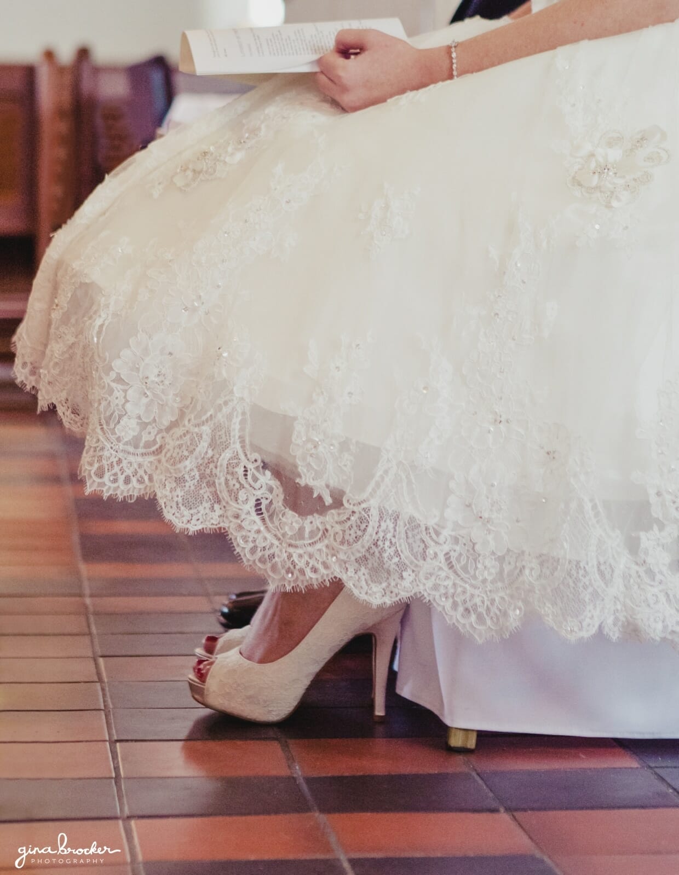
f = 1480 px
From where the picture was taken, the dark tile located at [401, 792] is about 1.3 metres away.
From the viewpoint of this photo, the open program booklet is 1.5 metres away.
